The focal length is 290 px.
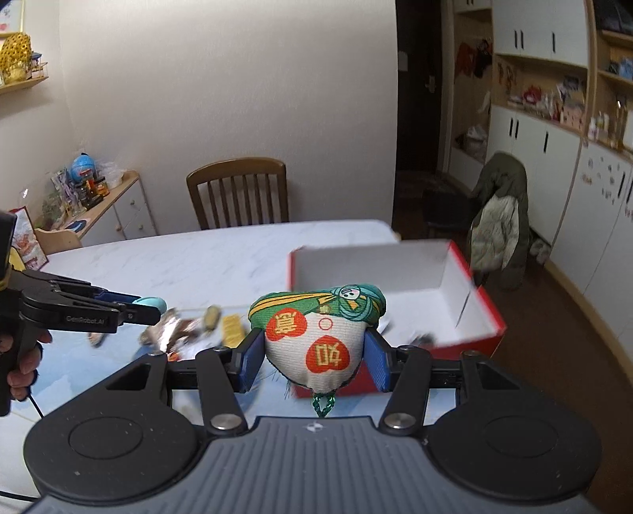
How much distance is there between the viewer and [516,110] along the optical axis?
1628 mm

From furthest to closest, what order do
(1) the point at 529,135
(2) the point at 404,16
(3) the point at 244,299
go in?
(2) the point at 404,16, (1) the point at 529,135, (3) the point at 244,299

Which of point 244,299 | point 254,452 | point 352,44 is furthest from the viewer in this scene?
point 352,44

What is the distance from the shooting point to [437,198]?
157.0cm

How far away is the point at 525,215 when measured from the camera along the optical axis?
1.05 m

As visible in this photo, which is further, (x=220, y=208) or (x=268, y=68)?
(x=220, y=208)

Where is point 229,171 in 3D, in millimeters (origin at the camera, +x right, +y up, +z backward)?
(-364, 406, -1206)

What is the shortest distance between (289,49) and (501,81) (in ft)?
6.30

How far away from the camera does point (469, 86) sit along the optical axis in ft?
7.50

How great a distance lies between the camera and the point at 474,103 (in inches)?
90.61

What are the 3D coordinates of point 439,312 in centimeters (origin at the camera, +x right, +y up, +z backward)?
(22.2, -8.5, -48.6)

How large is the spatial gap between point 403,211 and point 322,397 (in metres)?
2.42

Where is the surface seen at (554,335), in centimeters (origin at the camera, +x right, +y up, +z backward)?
(133.2, -39.1, -120.7)

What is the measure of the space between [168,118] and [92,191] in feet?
1.58

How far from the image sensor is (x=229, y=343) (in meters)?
0.43

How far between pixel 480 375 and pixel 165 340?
475 millimetres

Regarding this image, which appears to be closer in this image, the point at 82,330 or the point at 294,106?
the point at 82,330

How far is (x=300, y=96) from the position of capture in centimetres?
115.3

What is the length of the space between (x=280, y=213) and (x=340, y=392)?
103.6 centimetres

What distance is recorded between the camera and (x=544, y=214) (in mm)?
1575

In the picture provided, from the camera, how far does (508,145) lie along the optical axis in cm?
181.0

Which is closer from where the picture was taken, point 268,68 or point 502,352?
point 268,68

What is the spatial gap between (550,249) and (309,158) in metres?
1.72
